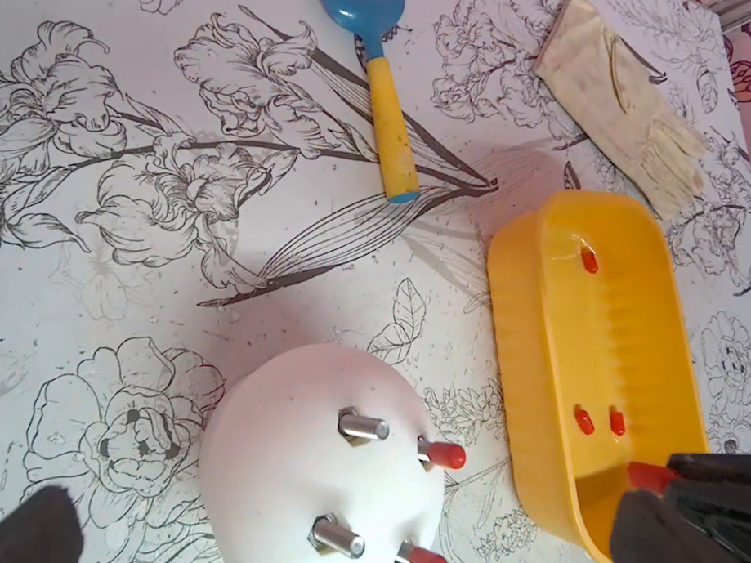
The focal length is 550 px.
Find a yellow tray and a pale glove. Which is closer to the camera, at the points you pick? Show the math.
Yellow tray: pixel (590, 332), depth ~ 49.1 cm
Pale glove: pixel (590, 67), depth ~ 57.6 cm
Compare the depths: 49.1 < 57.6
Closer to the camera: yellow tray
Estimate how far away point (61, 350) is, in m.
0.286
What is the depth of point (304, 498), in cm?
22.4
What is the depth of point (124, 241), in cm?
31.3
